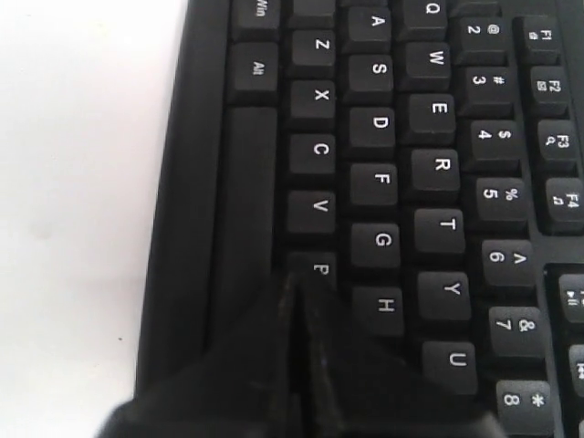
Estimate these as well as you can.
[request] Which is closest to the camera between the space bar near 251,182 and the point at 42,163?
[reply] The space bar near 251,182.
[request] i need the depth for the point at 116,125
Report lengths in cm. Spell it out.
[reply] Seventeen centimetres.
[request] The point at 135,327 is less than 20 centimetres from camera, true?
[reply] Yes.
